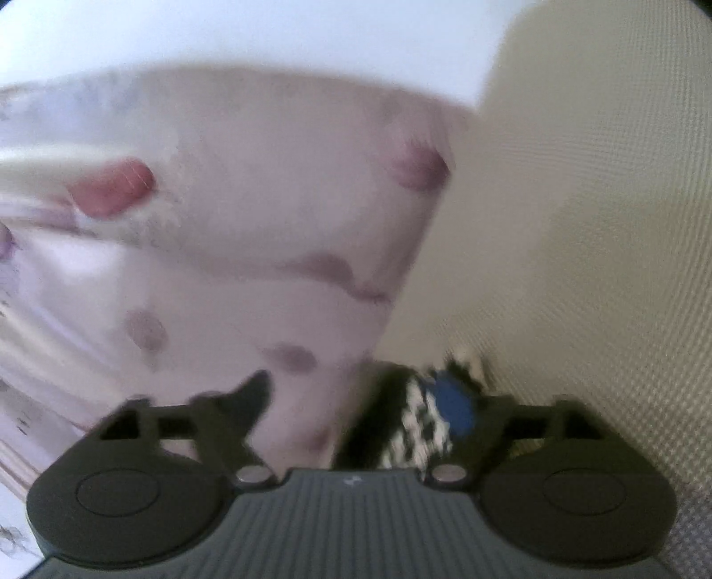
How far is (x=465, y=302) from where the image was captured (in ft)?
0.78

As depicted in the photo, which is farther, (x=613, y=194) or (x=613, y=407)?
(x=613, y=194)

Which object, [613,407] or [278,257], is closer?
[613,407]

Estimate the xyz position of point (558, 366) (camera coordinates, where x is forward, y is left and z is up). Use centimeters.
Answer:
(12.5, -9.3, -3.1)

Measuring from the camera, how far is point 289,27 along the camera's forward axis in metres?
0.29

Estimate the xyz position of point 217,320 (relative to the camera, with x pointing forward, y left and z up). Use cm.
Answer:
(42.5, 18.1, -3.2)

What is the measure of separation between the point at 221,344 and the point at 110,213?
0.769ft

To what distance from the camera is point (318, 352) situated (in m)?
0.45

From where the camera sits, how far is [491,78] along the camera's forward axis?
30.0cm

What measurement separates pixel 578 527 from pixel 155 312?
498 mm

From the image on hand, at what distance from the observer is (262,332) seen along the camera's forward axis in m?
0.43

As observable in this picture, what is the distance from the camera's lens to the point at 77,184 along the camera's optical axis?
0.973 ft

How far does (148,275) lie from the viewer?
39.7 centimetres

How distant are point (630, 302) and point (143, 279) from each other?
0.50 metres

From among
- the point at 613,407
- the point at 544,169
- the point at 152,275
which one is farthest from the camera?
the point at 152,275

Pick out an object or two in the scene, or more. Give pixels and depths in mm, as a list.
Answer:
- white wall (266, 35): 288 mm
- cushion (578, 222): 135 mm

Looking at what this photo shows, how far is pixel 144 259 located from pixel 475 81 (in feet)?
1.58

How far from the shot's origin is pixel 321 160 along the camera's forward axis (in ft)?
1.11
